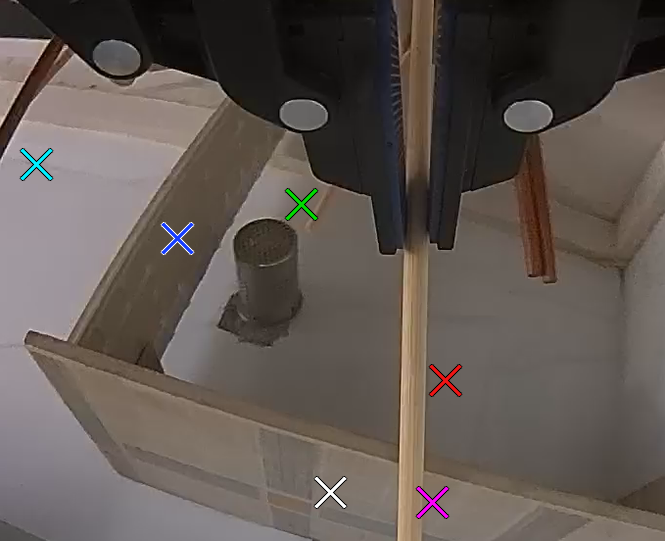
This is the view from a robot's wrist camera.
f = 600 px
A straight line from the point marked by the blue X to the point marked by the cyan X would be 10.1 inches long.
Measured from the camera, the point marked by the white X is 9.4 inches away.
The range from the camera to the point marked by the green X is 18.3 inches.
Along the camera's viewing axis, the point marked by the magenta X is 8.5 inches out.
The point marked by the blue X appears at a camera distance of 13.1 inches.
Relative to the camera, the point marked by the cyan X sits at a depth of 19.5 inches.
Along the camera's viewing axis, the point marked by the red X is 14.8 inches out.
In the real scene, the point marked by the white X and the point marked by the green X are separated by 10.6 inches, point to point.
